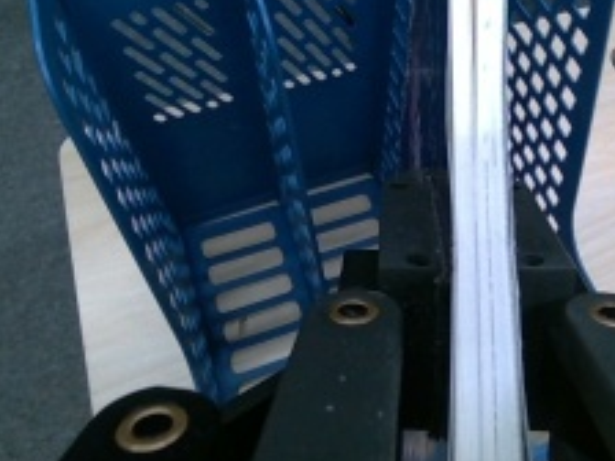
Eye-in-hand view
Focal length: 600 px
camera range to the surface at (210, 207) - 495 mm
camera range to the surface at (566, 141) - 344 mm
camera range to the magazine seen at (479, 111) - 76 mm
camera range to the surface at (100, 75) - 338 mm
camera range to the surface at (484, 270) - 70 mm
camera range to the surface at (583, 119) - 318 mm
